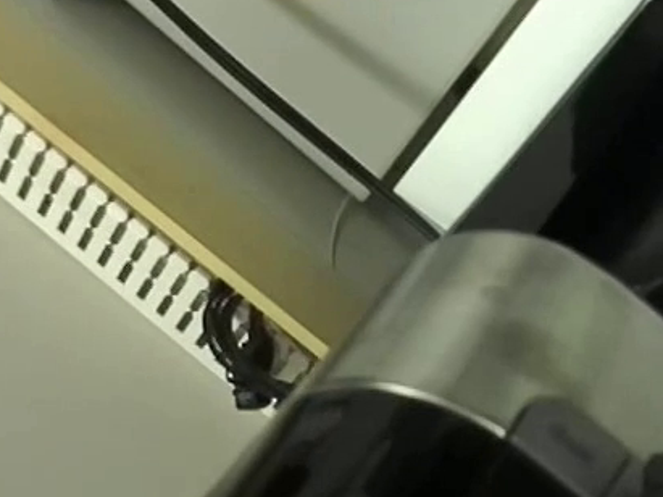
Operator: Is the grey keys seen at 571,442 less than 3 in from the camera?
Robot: No
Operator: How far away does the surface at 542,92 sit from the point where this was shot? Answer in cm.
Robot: 47.1 cm
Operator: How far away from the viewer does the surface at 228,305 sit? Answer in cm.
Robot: 62.6 cm
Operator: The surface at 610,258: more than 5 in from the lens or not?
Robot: Yes
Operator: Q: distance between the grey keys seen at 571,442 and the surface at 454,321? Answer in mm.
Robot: 29 mm
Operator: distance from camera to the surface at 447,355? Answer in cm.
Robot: 17.6 cm
